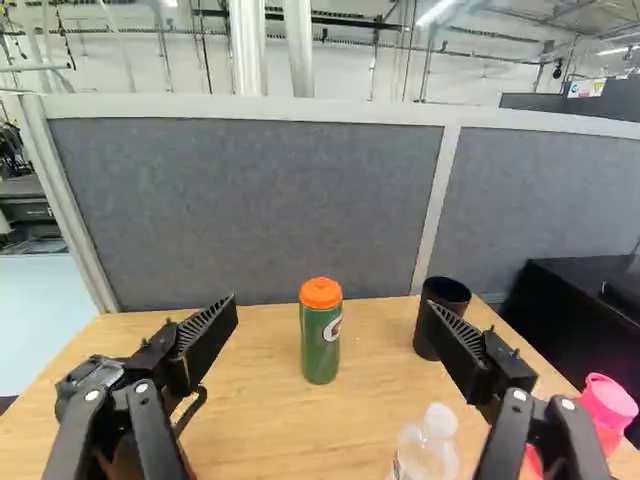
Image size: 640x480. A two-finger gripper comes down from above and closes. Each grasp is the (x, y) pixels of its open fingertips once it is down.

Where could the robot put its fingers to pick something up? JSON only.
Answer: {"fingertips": [[294, 299], [347, 300]]}

